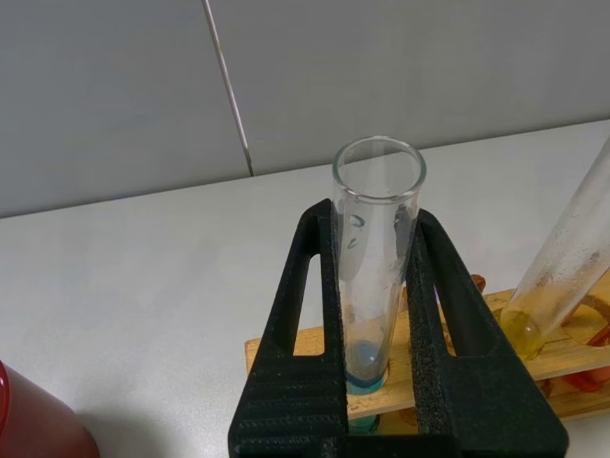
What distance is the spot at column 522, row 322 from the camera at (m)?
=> 0.150m
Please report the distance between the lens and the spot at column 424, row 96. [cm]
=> 33.0cm
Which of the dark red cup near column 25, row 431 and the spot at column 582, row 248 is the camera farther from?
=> The dark red cup near column 25, row 431
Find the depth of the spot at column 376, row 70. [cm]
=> 30.9cm
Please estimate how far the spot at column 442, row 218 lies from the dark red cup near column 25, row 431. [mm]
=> 264mm
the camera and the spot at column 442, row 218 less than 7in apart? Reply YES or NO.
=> NO
